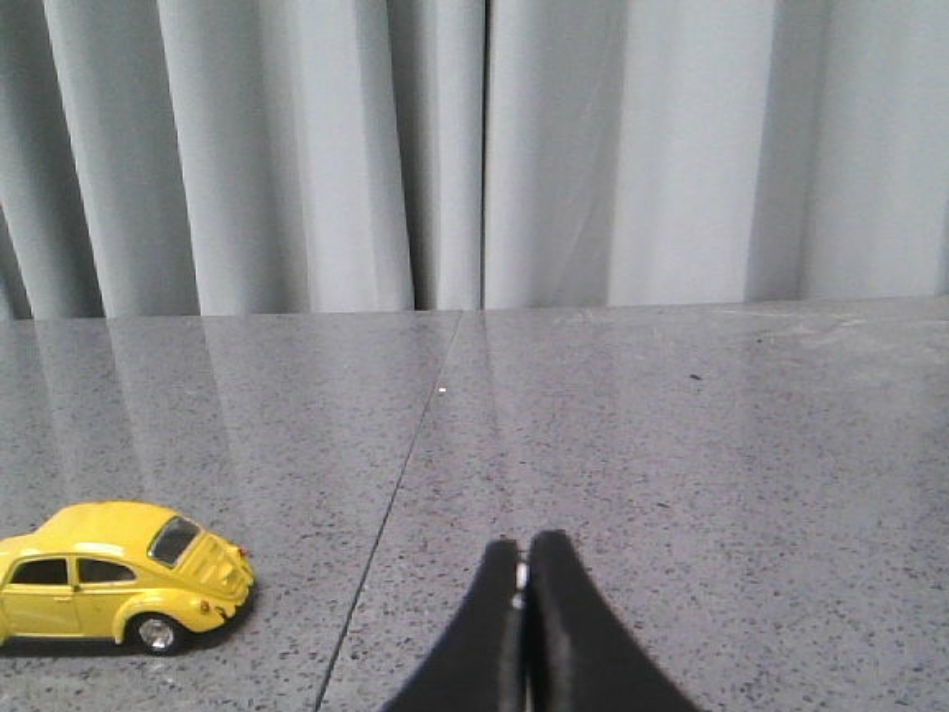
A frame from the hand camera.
1. fingertips—the yellow beetle @ <119, 571> distance? In cm, please. Answer in a sentence.
The Euclidean distance from the gripper fingertips to the yellow beetle @ <119, 571> is 21.2 centimeters.
